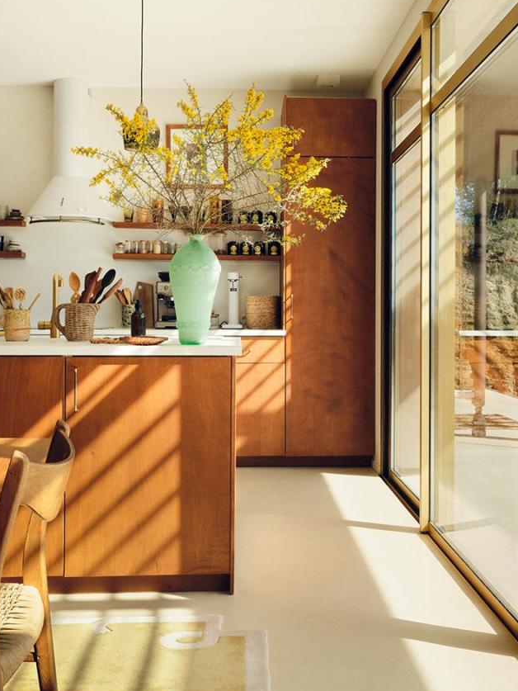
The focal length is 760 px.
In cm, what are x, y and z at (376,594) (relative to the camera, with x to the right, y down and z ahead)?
(48, 102, 315)

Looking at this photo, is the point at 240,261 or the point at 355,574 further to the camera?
the point at 240,261

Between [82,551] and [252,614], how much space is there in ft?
2.42

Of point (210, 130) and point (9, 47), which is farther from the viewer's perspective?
point (9, 47)

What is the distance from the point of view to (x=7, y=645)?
5.36 ft

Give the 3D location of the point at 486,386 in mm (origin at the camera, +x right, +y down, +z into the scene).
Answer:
(935, 169, 3095)

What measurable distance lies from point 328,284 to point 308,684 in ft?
11.7

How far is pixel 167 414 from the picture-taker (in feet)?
10.3

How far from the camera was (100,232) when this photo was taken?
6.21m

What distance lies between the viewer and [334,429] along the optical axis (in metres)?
5.69

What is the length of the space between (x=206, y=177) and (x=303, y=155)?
99.4 inches

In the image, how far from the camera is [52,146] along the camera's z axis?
243 inches

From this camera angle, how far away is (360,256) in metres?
5.62

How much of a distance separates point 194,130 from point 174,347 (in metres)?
0.93

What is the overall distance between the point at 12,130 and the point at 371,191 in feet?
9.64

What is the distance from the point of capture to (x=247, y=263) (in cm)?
625

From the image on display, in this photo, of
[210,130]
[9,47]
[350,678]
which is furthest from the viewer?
[9,47]

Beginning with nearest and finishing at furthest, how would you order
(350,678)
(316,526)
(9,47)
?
(350,678), (316,526), (9,47)

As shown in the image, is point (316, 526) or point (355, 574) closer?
point (355, 574)

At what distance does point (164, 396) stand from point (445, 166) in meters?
1.79

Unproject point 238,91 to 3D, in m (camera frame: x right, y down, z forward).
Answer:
(-0.17, -2.10, 6.21)

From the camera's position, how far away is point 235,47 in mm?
5121

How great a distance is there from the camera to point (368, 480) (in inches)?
207
